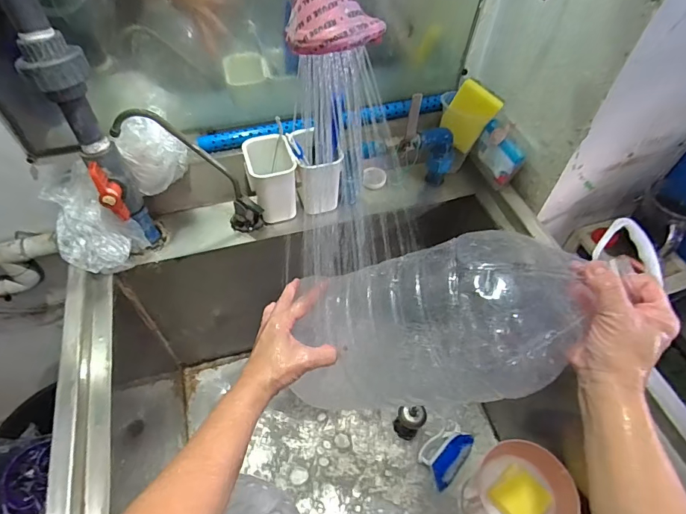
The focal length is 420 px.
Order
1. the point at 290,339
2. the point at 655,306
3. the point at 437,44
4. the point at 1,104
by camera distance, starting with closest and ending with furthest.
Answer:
the point at 655,306 → the point at 290,339 → the point at 1,104 → the point at 437,44

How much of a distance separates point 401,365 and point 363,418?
1.686 feet

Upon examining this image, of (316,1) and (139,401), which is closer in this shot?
(316,1)

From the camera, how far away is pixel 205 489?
33.9cm

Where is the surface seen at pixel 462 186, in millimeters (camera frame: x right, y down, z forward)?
(218, -130, 789)

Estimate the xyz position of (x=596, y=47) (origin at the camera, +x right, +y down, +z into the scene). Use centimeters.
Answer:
(32.0, -26.5, 55.2)

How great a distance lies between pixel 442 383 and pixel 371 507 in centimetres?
52.3

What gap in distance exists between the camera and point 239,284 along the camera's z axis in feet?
3.46

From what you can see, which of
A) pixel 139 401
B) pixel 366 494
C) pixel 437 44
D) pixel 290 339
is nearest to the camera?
pixel 290 339

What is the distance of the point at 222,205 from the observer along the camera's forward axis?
2.374ft

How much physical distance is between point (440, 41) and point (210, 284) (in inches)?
28.19

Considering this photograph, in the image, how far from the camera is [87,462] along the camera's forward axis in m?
0.47

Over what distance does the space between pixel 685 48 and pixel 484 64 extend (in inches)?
11.83

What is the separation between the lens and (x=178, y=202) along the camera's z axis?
709 millimetres

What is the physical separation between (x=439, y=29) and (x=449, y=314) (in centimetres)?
54.8

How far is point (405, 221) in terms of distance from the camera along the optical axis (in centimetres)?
75.5

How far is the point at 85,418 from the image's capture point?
19.54 inches

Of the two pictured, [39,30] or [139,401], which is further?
[139,401]

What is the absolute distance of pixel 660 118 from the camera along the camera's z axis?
2.071 ft

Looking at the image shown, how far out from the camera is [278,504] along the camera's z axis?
0.50 m

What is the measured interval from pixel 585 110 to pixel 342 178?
356 mm

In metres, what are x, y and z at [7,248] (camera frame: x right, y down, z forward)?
(-0.616, -0.016, 0.757)

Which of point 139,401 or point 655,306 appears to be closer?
point 655,306
